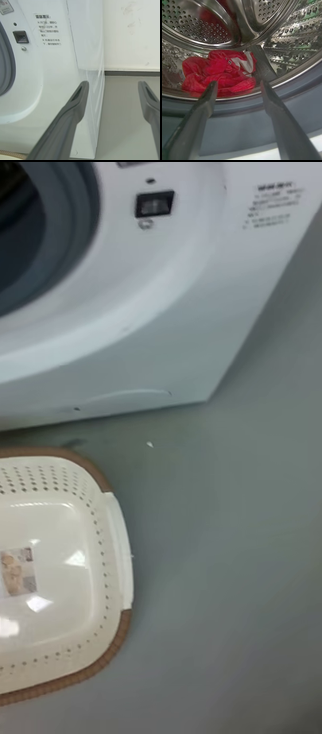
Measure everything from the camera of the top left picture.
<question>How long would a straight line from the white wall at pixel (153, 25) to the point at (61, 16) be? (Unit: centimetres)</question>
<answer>Straight line: 69.1 centimetres.</answer>
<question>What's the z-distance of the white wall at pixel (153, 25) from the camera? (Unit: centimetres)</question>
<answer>Somewhere near 65.9 centimetres.</answer>
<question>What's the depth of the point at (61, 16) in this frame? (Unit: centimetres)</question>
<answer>19.3 centimetres or so.</answer>
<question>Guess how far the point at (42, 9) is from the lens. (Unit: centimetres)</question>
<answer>Roughly 19.4 centimetres.</answer>
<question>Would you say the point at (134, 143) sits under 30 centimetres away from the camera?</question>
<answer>Nope</answer>
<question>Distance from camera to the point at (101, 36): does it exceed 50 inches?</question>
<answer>Nope</answer>
